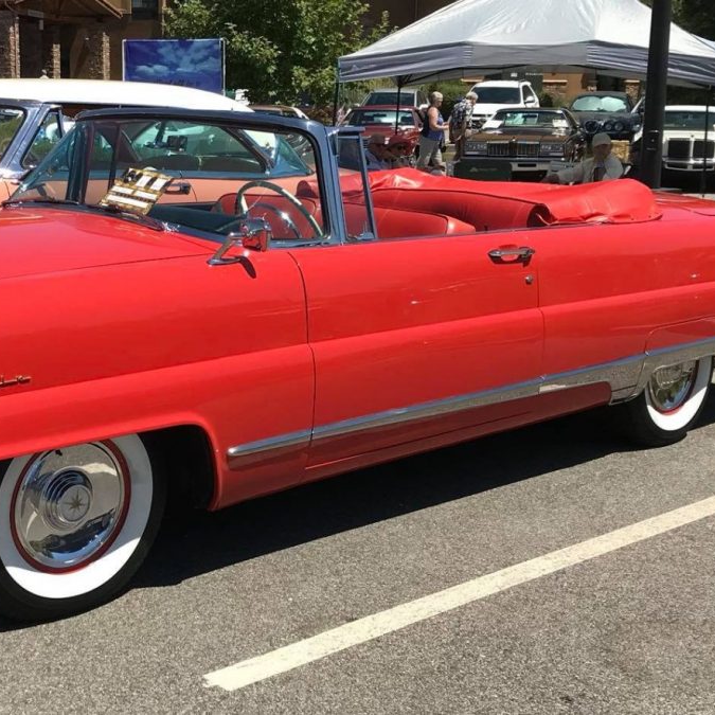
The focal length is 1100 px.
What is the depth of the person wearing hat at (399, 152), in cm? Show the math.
Opposite edges: (400, 134), (400, 167)
Physical span ≈ 27.5 cm
Span in pixels = 167 - 134 = 33 px
Depth = focal length * physical span / span in pixels = 1100 * 27.5 / 33 = 916.7 cm
